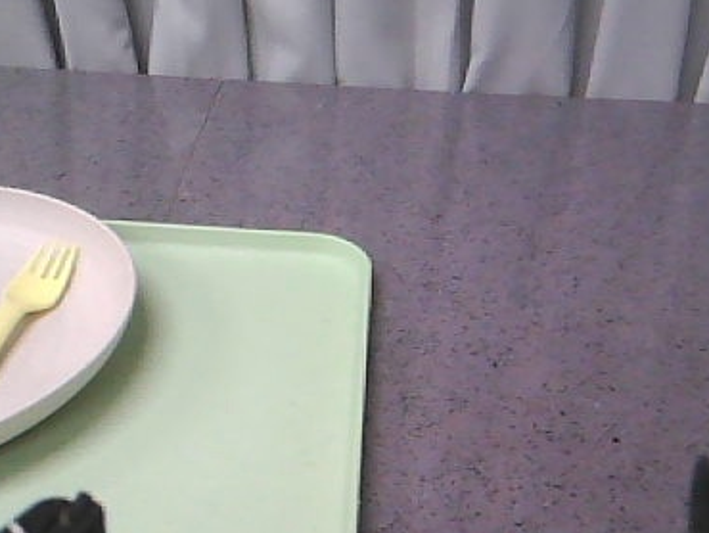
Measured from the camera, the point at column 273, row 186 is 607 millimeters away.
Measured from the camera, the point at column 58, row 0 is 748 millimeters away.
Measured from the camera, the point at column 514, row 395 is 438 millimeters away.
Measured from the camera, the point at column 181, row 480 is 383 millimeters away.
